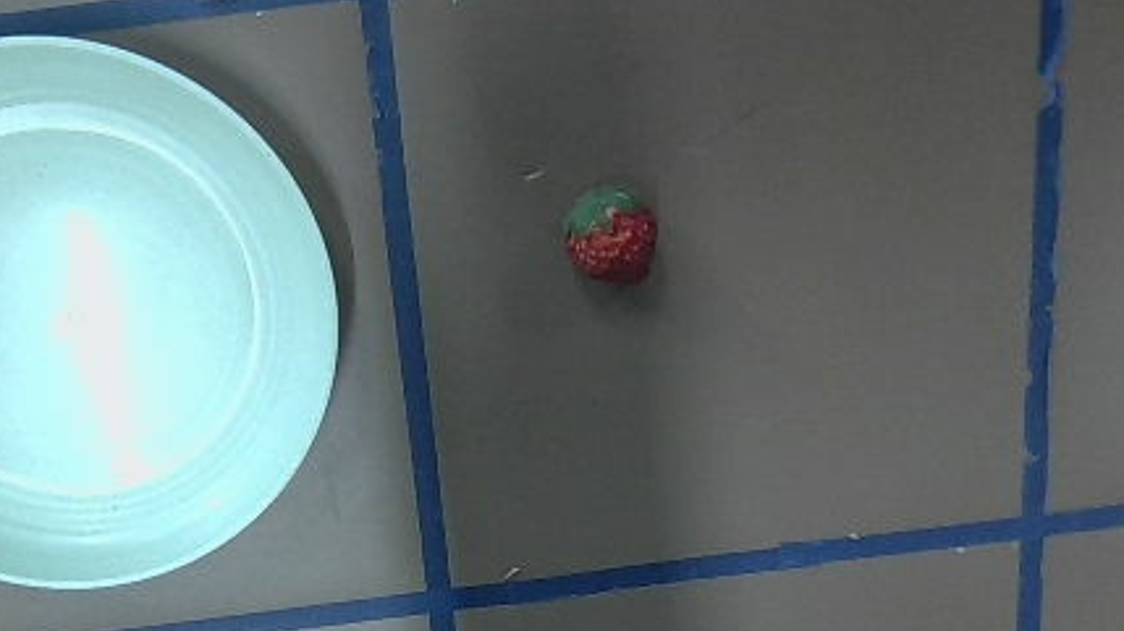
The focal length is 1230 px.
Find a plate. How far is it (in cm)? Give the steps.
Pixel: (56, 305)
Endpoints: (53, 37), (53, 585)
Span in pixels = 585 - 37 = 548 px
True span ≈ 19.7 cm
Depth = focal length · true span / span in pixels = 1230 · 19.7 / 548 = 44.2 cm
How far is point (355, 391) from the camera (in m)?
0.465
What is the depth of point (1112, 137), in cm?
44.5
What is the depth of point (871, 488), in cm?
48.2
